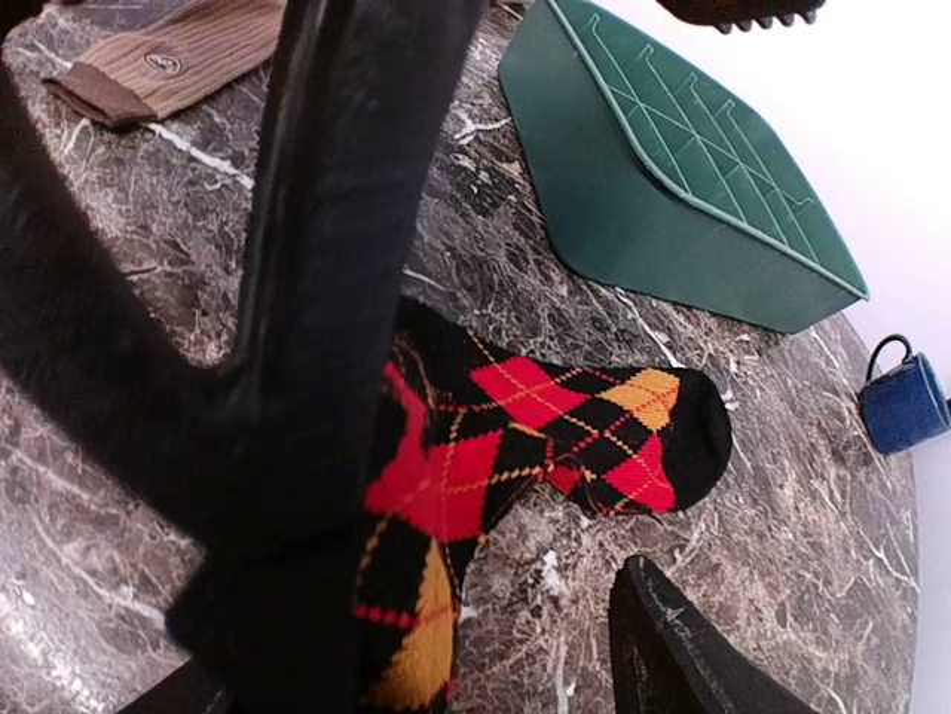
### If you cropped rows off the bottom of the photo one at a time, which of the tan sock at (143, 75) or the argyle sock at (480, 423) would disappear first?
the argyle sock

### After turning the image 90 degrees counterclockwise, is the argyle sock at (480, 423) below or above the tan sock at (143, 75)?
above

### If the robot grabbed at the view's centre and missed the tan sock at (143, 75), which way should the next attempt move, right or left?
left

